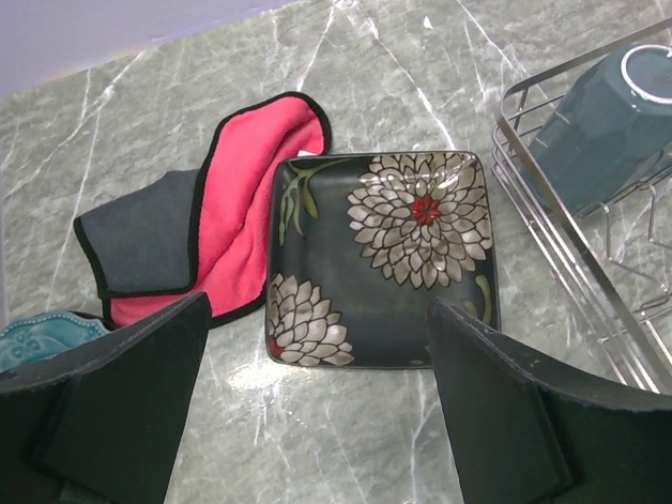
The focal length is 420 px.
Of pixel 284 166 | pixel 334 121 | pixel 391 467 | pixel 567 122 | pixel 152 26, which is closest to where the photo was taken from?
pixel 567 122

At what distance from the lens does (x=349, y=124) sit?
0.43 m

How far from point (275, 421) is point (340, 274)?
0.452ft

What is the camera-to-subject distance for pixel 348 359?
341 millimetres

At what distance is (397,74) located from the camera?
17.60 inches

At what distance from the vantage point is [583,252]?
26.6 centimetres

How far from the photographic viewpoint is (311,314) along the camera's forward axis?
365 mm

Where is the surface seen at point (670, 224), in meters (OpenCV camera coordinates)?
(0.300, -0.025, 0.373)

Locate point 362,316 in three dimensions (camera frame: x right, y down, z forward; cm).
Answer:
(2.3, 5.6, 36.4)

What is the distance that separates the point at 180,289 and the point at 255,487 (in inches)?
7.11

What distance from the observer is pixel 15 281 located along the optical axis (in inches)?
16.40

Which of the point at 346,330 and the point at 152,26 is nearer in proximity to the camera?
the point at 346,330

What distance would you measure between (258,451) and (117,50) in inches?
18.46

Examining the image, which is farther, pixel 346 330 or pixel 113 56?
pixel 113 56

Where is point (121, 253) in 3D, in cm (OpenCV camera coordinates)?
(-20.6, 0.1, 39.9)

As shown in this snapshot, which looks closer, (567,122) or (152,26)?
(567,122)

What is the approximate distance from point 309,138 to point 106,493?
0.38m

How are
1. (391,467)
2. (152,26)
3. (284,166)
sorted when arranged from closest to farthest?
(391,467) → (284,166) → (152,26)

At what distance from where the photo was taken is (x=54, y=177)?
1.474ft

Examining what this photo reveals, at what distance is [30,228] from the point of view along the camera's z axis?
43.3 centimetres

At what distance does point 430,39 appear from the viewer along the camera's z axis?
45.7 centimetres

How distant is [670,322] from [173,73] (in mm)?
550

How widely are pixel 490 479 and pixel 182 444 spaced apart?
335mm
